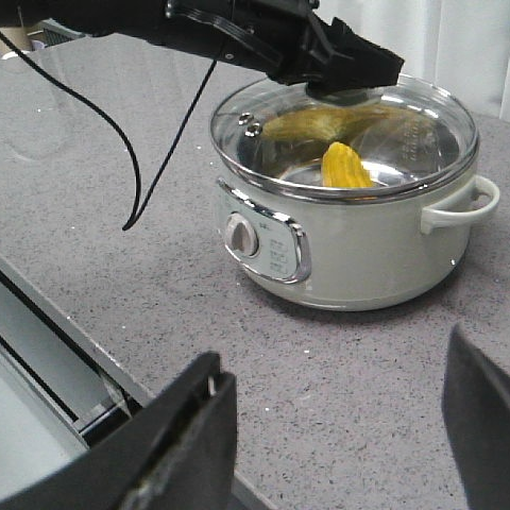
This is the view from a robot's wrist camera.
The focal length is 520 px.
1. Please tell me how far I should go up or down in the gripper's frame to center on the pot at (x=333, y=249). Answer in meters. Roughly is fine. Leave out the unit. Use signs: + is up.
-0.08
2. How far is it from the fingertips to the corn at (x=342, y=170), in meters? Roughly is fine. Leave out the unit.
0.41
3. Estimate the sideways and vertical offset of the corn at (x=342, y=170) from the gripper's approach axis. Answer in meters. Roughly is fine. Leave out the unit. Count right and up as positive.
[0.01, -0.04]
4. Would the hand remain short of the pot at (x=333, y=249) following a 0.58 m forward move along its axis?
no
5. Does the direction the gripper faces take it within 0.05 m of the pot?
no
